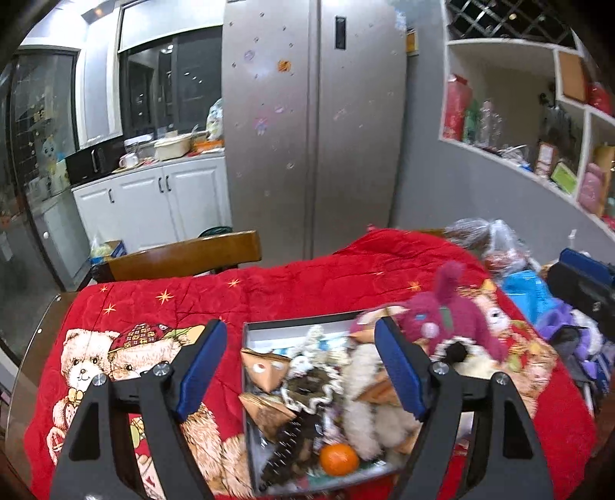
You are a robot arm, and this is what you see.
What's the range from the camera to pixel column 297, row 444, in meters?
I'd say 0.170m.
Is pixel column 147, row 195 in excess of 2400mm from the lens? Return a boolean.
False
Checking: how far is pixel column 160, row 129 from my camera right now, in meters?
Its depth is about 1.486m.
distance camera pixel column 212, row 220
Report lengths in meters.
1.583m.
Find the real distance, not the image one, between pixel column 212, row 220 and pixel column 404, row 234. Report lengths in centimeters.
It comes to 140.5cm.
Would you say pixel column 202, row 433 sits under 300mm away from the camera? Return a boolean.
True
